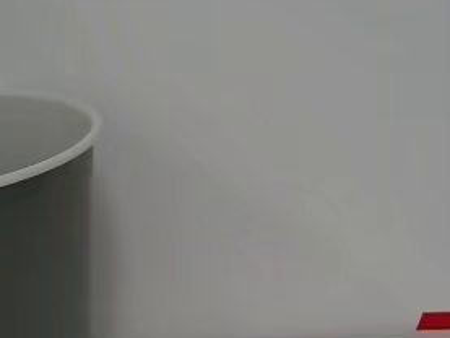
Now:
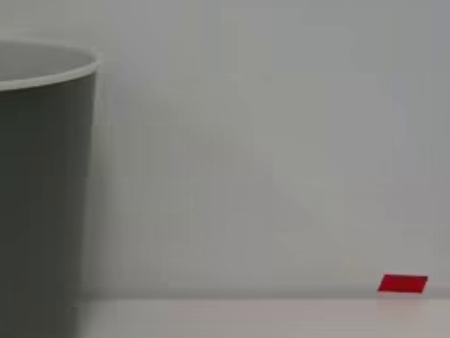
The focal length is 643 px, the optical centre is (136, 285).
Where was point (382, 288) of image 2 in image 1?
[421, 327]
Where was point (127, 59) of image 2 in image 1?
[129, 106]
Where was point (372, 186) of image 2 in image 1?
[407, 223]
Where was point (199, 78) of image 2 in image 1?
[210, 121]
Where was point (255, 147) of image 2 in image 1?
[276, 189]
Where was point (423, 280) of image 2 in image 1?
out of view
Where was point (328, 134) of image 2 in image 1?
[356, 171]
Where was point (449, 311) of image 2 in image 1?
out of view
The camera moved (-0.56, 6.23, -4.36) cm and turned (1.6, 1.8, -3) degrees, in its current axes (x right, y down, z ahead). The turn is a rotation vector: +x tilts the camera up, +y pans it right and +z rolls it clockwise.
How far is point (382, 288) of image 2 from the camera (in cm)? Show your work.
In image 1: (421, 327)
Lens distortion: small
With the camera's turn undone = (421, 327) rotated by (-1.6, -1.8, 3) degrees = (395, 359)
Shift in y = 359 - 288 = 71 px
Pixels from centre = 359 - 285 = 74 px
Depth = (focal length * move down - pixels from centre * move ahead) / shift = (643 * 6.23 - 74 * (-4.36)) / 71 = (4005.89 - (-322.64)) / 71 = 4328.53 / 71 = 61.0 cm
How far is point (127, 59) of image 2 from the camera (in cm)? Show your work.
In image 1: (129, 106)
Lens distortion: small
With the camera's turn undone = (129, 106) rotated by (-1.6, -1.8, 3) degrees = (118, 124)
Shift in y = 124 - 59 = 65 px
Pixels from centre = 124 - 285 = -161 px
Depth = (focal length * move down - pixels from centre * move ahead) / shift = (643 * 6.23 - (-161) * (-4.36)) / 65 = (4005.89 - 701.96) / 65 = 3303.93 / 65 = 50.8 cm
